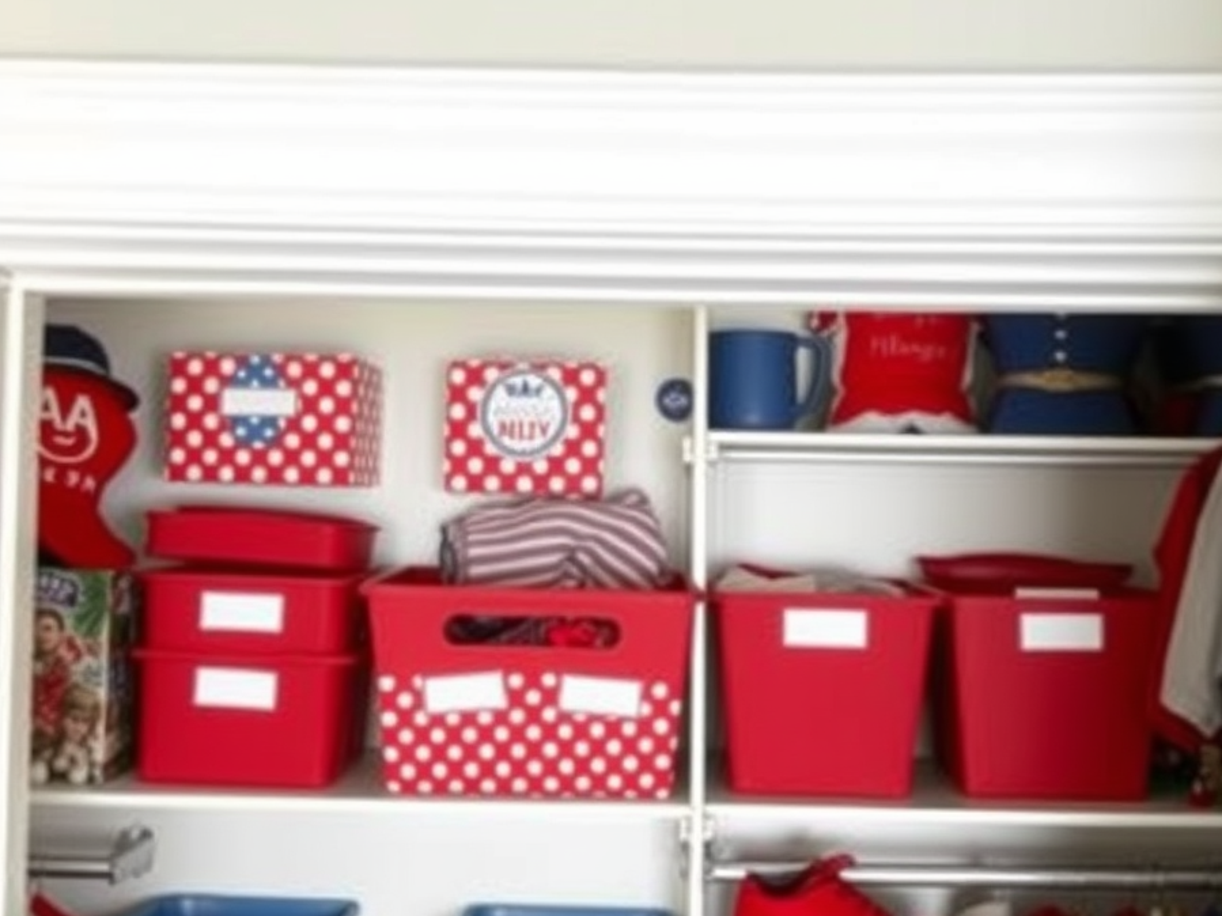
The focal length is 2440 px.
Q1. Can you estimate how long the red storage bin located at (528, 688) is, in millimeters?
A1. 361 mm.

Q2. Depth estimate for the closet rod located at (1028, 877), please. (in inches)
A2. 118 in.

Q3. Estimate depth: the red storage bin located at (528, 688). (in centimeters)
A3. 284 cm.

